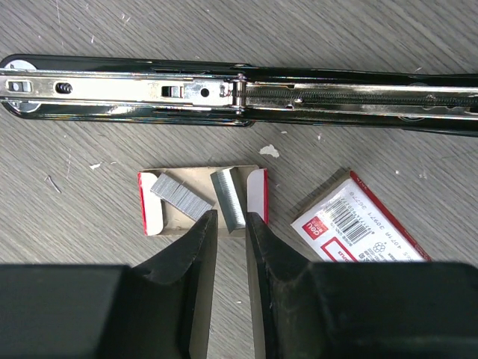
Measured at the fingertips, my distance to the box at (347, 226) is 0.06 m.
